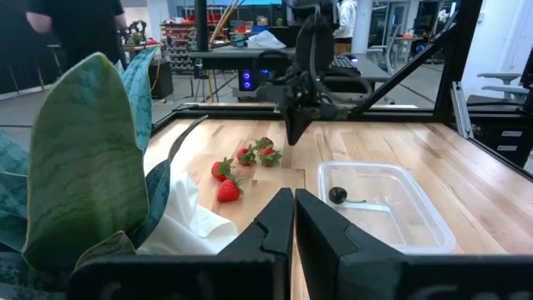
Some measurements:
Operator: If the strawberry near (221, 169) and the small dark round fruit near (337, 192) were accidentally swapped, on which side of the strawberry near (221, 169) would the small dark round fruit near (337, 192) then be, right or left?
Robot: left
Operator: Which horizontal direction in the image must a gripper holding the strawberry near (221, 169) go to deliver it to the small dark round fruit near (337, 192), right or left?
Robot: right
